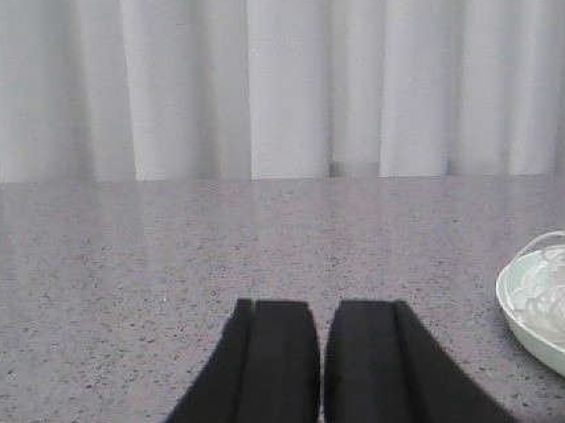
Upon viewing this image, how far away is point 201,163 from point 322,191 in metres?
0.170

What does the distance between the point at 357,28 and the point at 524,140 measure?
0.735ft

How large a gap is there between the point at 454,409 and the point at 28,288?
442 millimetres

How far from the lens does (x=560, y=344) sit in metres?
0.321

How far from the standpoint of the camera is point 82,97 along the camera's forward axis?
2.519ft

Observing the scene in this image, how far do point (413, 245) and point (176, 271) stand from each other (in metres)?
0.184

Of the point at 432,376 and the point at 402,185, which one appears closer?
the point at 432,376

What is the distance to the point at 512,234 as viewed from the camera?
0.519 m

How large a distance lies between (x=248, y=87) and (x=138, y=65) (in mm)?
122

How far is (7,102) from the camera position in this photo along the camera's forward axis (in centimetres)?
75.0

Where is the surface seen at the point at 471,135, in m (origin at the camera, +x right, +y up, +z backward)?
(0.220, 0.089, -0.741)

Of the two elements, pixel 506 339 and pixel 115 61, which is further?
pixel 115 61

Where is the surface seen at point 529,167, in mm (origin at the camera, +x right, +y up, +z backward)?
(278, 50, -715)

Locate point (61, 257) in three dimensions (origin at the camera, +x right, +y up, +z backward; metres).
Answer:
(-0.175, -0.036, -0.534)

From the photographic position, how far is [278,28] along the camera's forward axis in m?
0.707

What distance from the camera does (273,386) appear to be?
8.8 cm

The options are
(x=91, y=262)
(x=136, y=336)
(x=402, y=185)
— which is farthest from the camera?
(x=402, y=185)

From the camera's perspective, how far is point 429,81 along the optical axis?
70.7 cm

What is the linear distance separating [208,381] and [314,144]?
2.193ft

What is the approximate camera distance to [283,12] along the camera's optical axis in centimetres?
70.3

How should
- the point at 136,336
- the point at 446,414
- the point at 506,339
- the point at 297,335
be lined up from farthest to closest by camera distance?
the point at 136,336 > the point at 506,339 > the point at 297,335 > the point at 446,414

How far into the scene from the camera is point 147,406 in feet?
1.041
